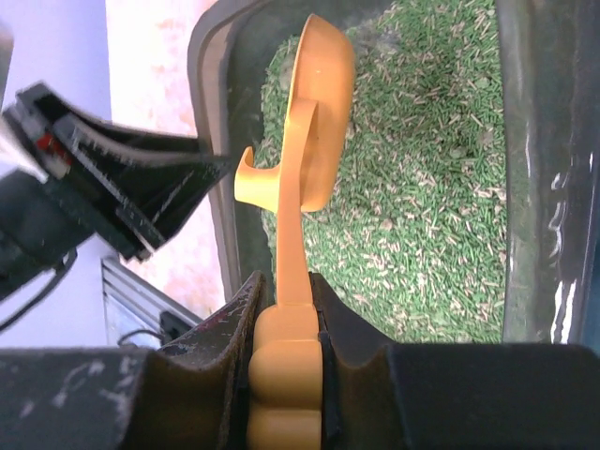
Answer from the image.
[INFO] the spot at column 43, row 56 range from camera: 53.3 centimeters
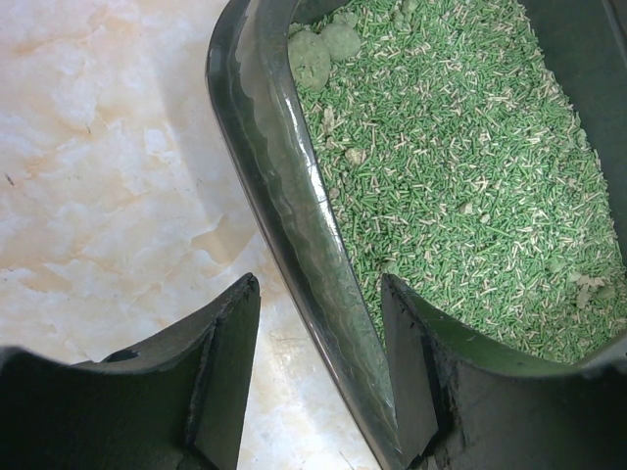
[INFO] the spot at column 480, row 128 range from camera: 26.8 centimeters
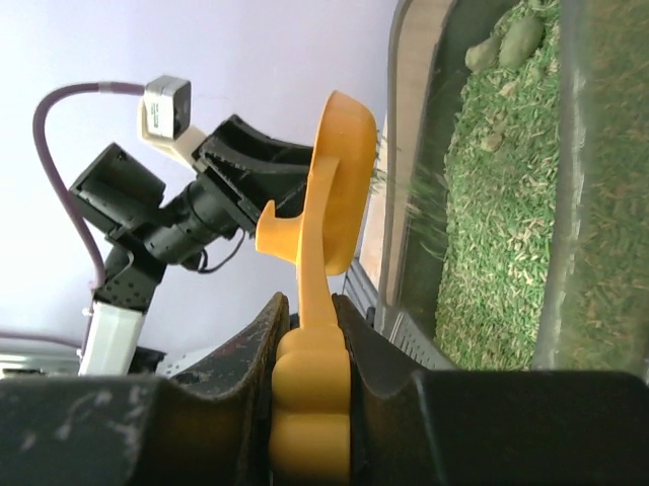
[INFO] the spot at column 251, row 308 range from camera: 86.8 centimeters
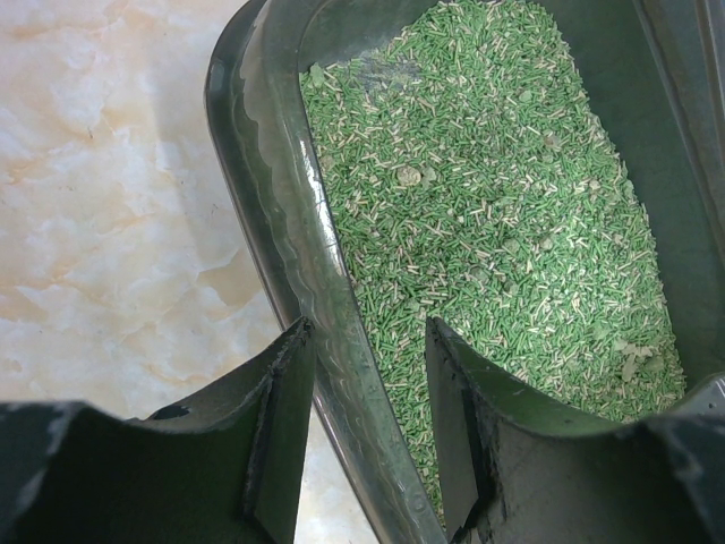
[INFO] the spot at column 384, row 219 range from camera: 26.0 centimeters
